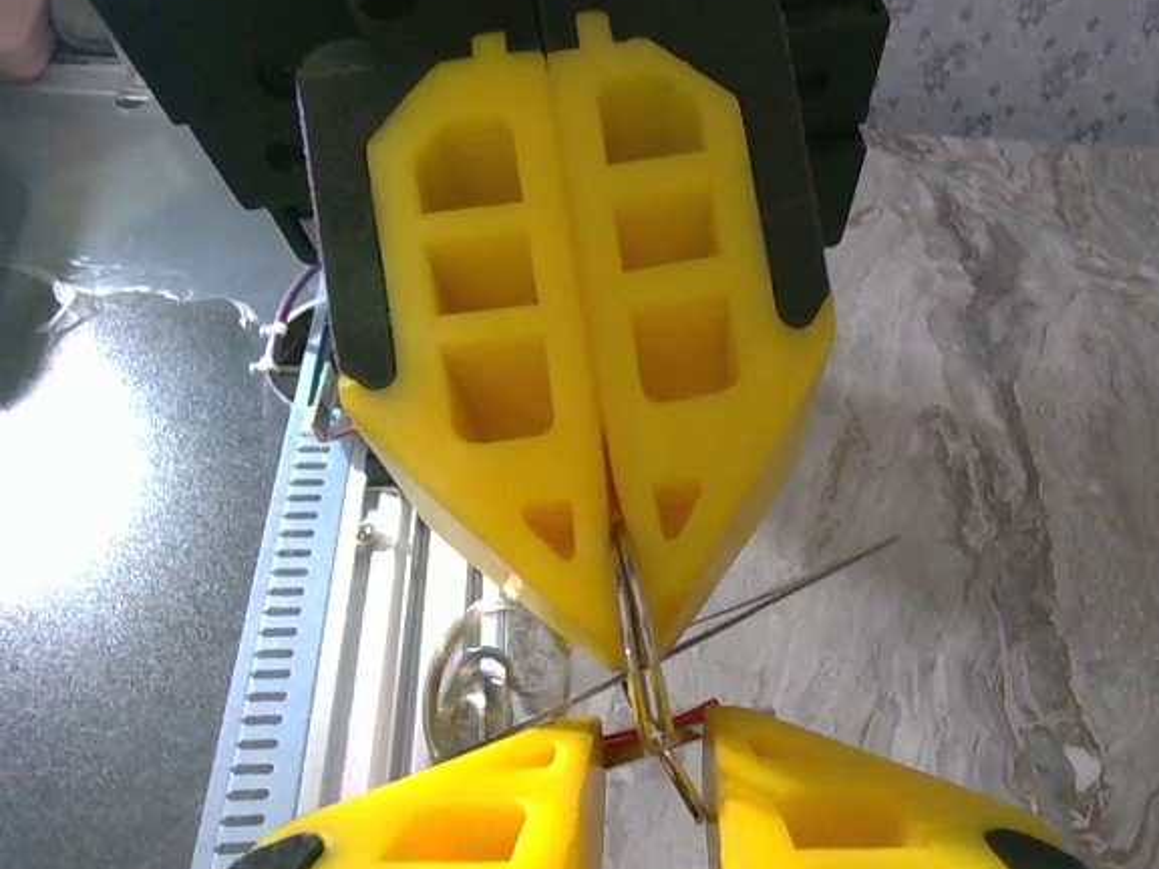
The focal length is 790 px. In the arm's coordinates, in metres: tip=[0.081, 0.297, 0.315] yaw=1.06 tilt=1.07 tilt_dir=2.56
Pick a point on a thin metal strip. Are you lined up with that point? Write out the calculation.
Thin metal strip: at (256, 763)
Where the gripper would land, going straight down: (655, 748)
Offset right in the picture: about -0.148 m
Offset up in the picture: about 0.070 m
Picture right, in the arm's axes = (cos(yaw), sin(yaw)) = (cos(1.06), sin(1.06)) = (0.489, 0.872)
Picture up, in the arm's axes = (-sin(yaw), cos(yaw)) = (-0.872, 0.489)
Move = offset right * picture right + offset up * picture up = -0.148 * (0.489, 0.872) + 0.070 * (-0.872, 0.489) = (-0.133, -0.095) m
Target = tip + move = (0.081, 0.297) + (-0.133, -0.095) = (-0.052, 0.202) m
Distance to move = sqrt((-0.133)^2 + (-0.095)^2) = 0.163 m
Lined up (within 0.02 m)? 0.163 >= 0.02, so no
